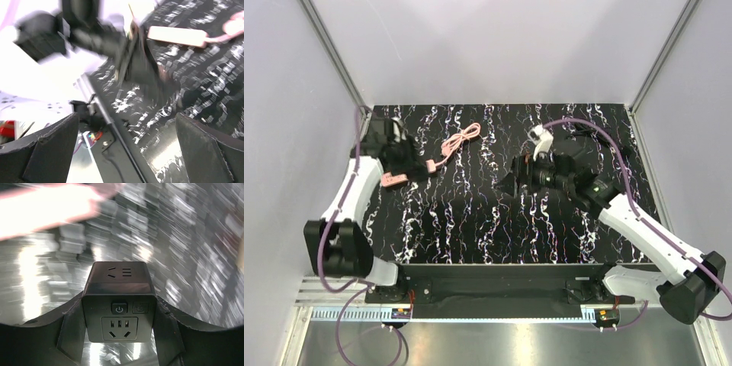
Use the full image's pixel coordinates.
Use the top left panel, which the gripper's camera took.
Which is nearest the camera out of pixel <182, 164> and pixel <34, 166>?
pixel <34, 166>

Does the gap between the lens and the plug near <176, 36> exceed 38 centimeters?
yes

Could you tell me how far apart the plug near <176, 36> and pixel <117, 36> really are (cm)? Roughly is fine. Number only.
31

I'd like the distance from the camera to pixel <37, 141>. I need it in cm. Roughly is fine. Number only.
9

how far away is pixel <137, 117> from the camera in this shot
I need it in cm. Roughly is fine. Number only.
55

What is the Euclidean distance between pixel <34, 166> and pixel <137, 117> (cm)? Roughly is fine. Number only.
48

